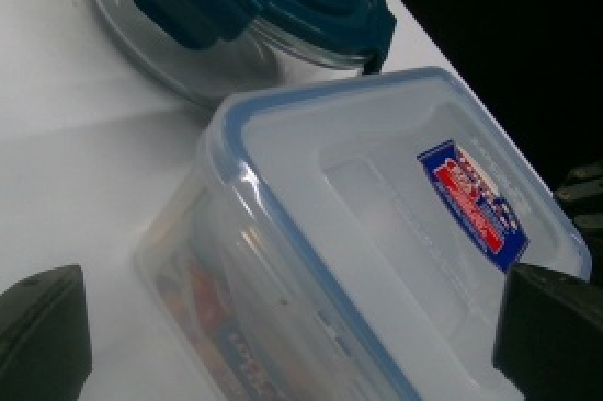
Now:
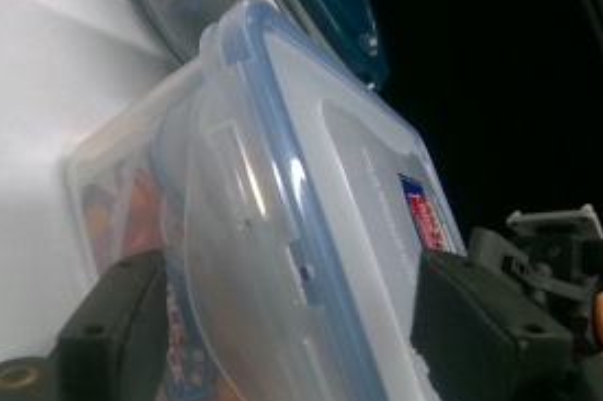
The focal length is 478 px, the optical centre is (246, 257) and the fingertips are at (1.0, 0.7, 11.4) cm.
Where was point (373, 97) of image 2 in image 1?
[375, 81]
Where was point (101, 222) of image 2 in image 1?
[177, 303]
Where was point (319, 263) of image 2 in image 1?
[343, 321]
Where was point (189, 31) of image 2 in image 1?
[196, 72]
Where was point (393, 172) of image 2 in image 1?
[412, 159]
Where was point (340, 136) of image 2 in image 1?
[343, 173]
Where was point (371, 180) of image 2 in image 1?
[386, 193]
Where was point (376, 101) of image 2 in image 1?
[379, 84]
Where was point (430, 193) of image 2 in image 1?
[468, 138]
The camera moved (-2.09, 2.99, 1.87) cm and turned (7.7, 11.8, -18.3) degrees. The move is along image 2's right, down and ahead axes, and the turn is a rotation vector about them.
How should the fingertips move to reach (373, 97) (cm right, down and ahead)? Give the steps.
Same point in image 1: (375, 81)
Lens distortion: small
Without the rotation = (375, 81) rotated by (-7.7, -11.8, 18.3) degrees = (307, 186)
Disparity in y = 186 - 97 = 89 px
Pixels from centre = 186 - 257 = -71 px
Depth = (focal length * move down - pixels from centre * move ahead) / disparity = (478 * 2.99 - (-71) * 1.87) / 89 = (1429.22 - (-132.77)) / 89 = 1561.99 / 89 = 17.6 cm
Right of the camera = (x - centre x) * depth / focal length = (373 - 246) * 17.6 / 478 = 4.7 cm
Down from the camera = (y - centre y) * depth / focal length = (97 - 257) * 17.6 / 478 = -5.9 cm
Offset = (right, down, depth) - fingertips = (4.7, -5.9, 17.6) - (1.0, 0.7, 11.4) = (3.7, -6.6, 6.2) cm
Between the fingers? no
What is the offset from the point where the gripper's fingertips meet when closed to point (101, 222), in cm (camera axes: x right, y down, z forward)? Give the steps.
Same point in image 1: (177, 303)
Lens distortion: small
Without the rotation = (177, 303) rotated by (-7.7, -11.8, 18.3) degrees = (48, 330)
Disparity in y = 330 - 222 = 108 px
Pixels from centre = 330 - 257 = 73 px
Depth = (focal length * move down - pixels from centre * move ahead) / disparity = (478 * 2.99 - 73 * 1.87) / 108 = (1429.22 - 136.51) / 108 = 1292.71 / 108 = 12.0 cm
Right of the camera = (x - centre x) * depth / focal length = (101 - 246) * 12.0 / 478 = -3.6 cm
Down from the camera = (y - centre y) * depth / focal length = (222 - 257) * 12.0 / 478 = -0.9 cm
Offset = (right, down, depth) - fingertips = (-3.6, -0.9, 12.0) - (1.0, 0.7, 11.4) = (-4.6, -1.6, 0.6) cm
Between the fingers? maybe
